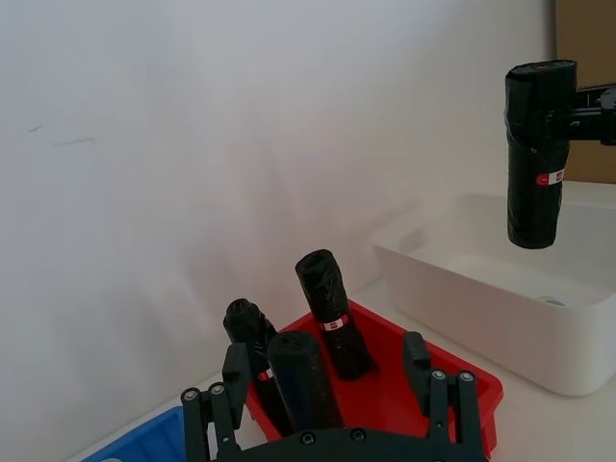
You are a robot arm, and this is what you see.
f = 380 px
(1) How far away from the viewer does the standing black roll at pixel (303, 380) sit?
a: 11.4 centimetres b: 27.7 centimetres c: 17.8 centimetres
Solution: b
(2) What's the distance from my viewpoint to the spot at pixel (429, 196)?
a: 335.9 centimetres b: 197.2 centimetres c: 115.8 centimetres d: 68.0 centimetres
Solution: d
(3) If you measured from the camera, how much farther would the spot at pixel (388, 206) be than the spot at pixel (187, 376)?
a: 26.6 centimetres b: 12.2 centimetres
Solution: b
